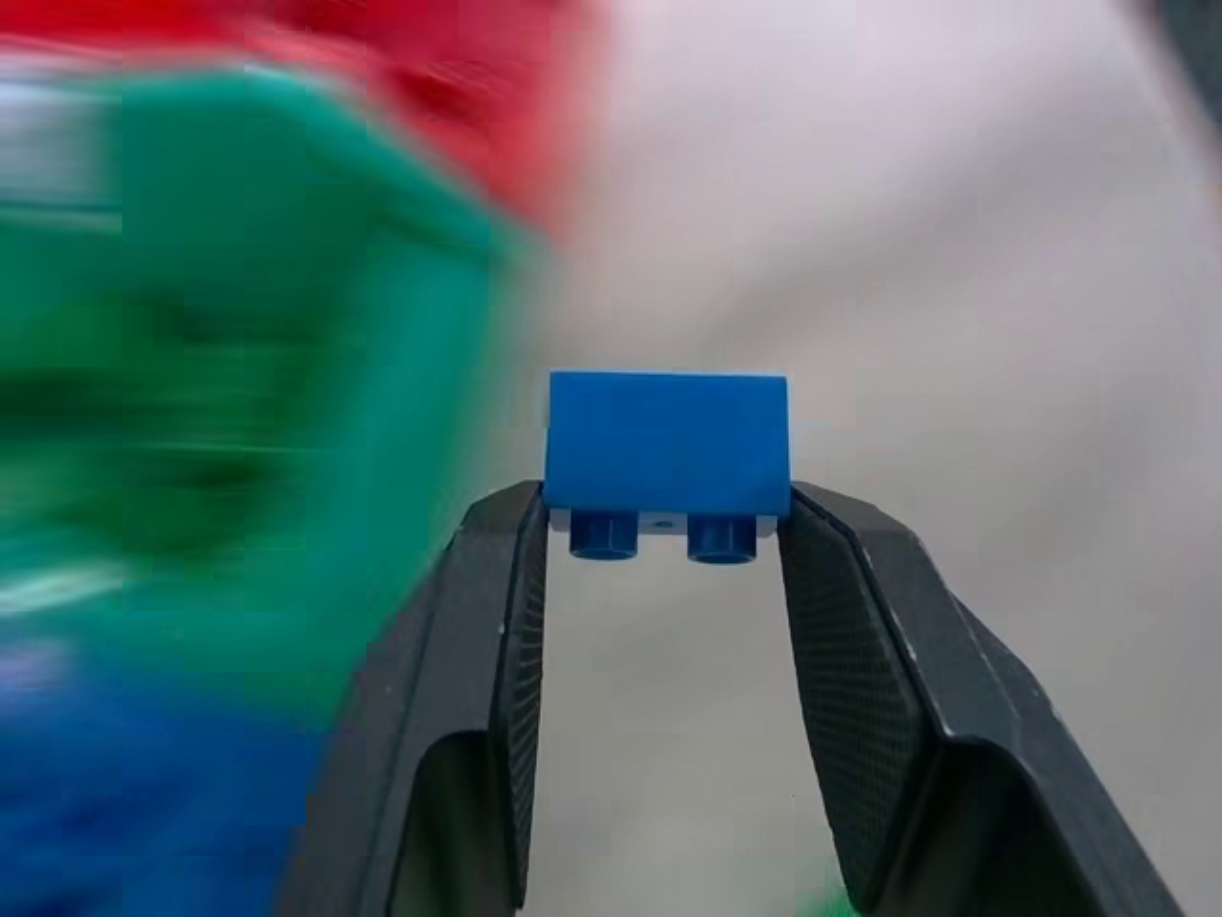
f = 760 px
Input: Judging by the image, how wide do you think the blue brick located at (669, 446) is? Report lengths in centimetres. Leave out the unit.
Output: 2.1
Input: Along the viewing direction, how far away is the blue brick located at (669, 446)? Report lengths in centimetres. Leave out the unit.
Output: 9.4
